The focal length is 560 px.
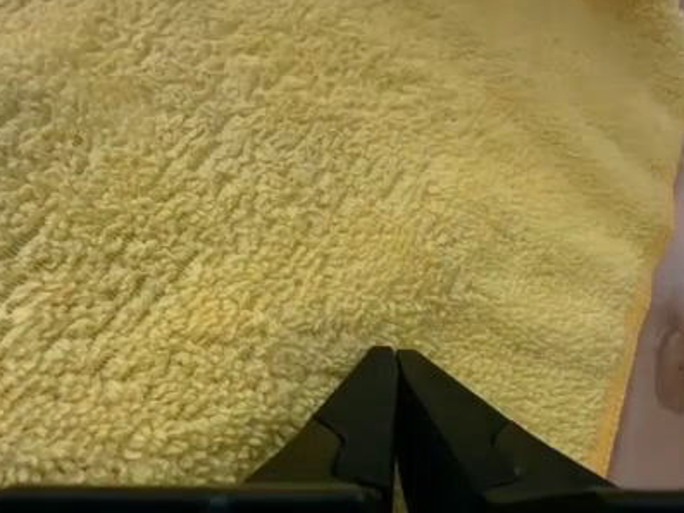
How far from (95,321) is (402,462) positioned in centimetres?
5.5

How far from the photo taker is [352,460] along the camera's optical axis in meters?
0.062

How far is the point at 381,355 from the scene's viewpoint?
10.0 cm

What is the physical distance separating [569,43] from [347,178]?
0.095m

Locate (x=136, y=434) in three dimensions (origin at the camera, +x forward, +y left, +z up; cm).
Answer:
(8.7, 3.2, -2.8)

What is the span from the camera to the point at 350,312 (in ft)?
0.357

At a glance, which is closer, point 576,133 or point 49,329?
point 49,329

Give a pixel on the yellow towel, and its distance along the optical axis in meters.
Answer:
(230, 224), 0.106 meters

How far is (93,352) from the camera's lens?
8.9 centimetres

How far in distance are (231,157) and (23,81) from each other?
0.037 metres

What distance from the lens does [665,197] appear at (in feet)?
0.539

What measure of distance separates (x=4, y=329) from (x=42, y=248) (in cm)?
1.4

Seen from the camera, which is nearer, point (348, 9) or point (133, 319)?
point (133, 319)

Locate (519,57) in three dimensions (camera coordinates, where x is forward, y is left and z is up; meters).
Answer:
(0.157, -0.050, 0.056)

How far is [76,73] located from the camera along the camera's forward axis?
103 millimetres

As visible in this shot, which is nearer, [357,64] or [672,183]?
[357,64]

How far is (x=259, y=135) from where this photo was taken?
11.5cm

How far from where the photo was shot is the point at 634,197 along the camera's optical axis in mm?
158
